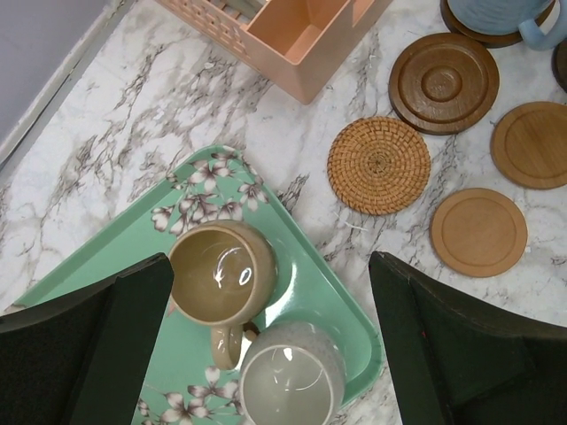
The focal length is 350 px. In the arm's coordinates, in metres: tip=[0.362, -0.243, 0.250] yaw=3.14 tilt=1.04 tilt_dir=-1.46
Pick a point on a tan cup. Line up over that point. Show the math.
Tan cup: pixel (223, 260)
Going straight down, the gripper lands at: (317, 266)
Error right in the image ≈ -0.100 m
Error up in the image ≈ 0.007 m
Image right, in the arm's axes = (cos(yaw), sin(yaw)) = (cos(3.14), sin(3.14)) = (-1.000, 0.002)
Image up, in the arm's axes = (-sin(yaw), cos(yaw)) = (-0.002, -1.000)
Move = error right × image right + error up × image up = -0.100 × (-1.000, 0.002) + 0.007 × (-0.002, -1.000) = (0.100, -0.007) m
New position = tip + move = (0.362, -0.243) + (0.100, -0.007) = (0.462, -0.250) m
Length of the move = √(0.100² + (-0.007)²) = 0.100 m
Lined up already (within 0.02 m)? 0.100 ≥ 0.02, so no
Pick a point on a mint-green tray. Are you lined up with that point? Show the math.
Mint-green tray: pixel (186, 391)
Going straight down, the gripper lands at: (317, 266)
Error right in the image ≈ -0.148 m
Error up in the image ≈ -0.135 m
Image right, in the arm's axes = (cos(yaw), sin(yaw)) = (cos(3.14), sin(3.14)) = (-1.000, 0.002)
Image up, in the arm's axes = (-sin(yaw), cos(yaw)) = (-0.002, -1.000)
Move = error right × image right + error up × image up = -0.148 × (-1.000, 0.002) + (-0.135) × (-0.002, -1.000) = (0.148, 0.135) m
New position = tip + move = (0.362, -0.243) + (0.148, 0.135) = (0.510, -0.108) m
Length of the move = √(0.148² + 0.135²) = 0.200 m
Lined up (within 0.02 m)? 0.200 ≥ 0.02, so no
